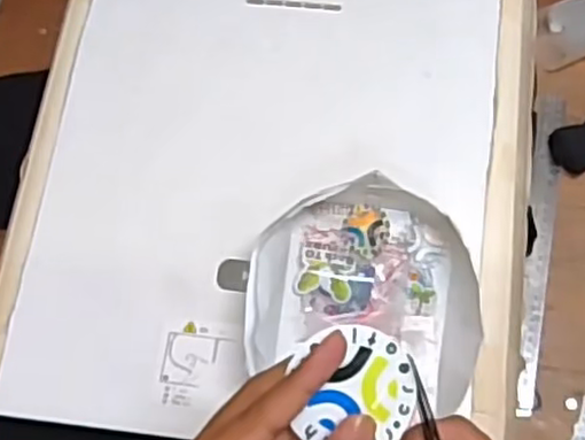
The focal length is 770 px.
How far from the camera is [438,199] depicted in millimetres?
581

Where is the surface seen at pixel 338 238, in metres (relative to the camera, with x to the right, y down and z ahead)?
(0.035, 0.013, 0.574)

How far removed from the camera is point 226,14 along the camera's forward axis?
65.8cm

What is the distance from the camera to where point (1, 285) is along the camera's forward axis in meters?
0.606

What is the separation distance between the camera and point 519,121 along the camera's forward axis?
24.02 inches

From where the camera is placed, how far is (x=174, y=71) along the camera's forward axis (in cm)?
65.3

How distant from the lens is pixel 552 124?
77.5cm

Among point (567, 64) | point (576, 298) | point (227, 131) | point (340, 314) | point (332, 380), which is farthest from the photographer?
point (567, 64)

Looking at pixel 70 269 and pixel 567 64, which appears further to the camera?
pixel 567 64

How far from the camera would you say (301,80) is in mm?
635

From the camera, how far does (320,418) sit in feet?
1.131

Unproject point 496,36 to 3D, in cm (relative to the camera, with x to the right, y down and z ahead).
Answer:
(16.9, -15.2, 62.5)

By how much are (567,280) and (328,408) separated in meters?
0.454

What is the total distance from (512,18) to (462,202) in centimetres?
17.2

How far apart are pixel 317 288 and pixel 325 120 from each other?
14.4cm

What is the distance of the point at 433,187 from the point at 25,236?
1.051 ft

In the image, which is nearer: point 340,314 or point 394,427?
point 394,427

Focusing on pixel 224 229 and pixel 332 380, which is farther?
pixel 224 229

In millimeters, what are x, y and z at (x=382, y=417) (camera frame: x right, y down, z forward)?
(40, 86, 340)

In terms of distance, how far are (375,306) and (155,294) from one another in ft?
0.548

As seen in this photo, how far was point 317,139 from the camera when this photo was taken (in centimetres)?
61.6

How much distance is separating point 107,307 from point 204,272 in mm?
77

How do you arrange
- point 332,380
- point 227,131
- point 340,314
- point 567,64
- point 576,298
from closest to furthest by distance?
point 332,380, point 340,314, point 227,131, point 576,298, point 567,64
